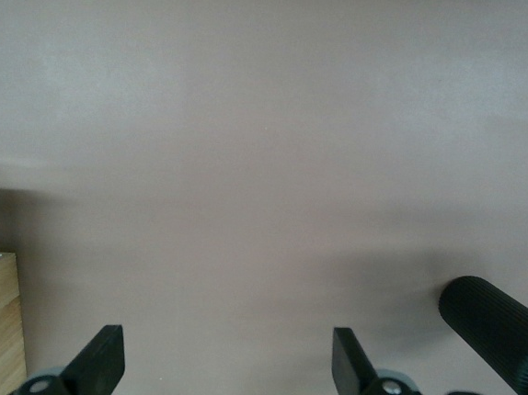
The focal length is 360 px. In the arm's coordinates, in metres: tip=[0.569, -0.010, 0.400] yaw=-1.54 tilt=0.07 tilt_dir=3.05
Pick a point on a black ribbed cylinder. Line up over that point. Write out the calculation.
Black ribbed cylinder: at (497, 329)
Spot straight below the gripper: (247, 197)
Error right in the picture ≈ 0.319 m
Error up in the picture ≈ -0.155 m
Picture right, in the arm's axes = (cos(yaw), sin(yaw)) = (cos(-1.54), sin(-1.54)) = (0.031, -1.000)
Picture up, in the arm's axes = (-sin(yaw), cos(yaw)) = (1.000, 0.031)
Move = error right × picture right + error up × picture up = 0.319 × (0.031, -1.000) + (-0.155) × (1.000, 0.031) = (-0.145, -0.324) m
Target = tip + move = (0.569, -0.010) + (-0.145, -0.324) = (0.424, -0.334) m
Length of the move = √((-0.145)² + (-0.324)²) = 0.355 m
Lined up to begin with (within 0.02 m)? 0.355 ≥ 0.02, so no
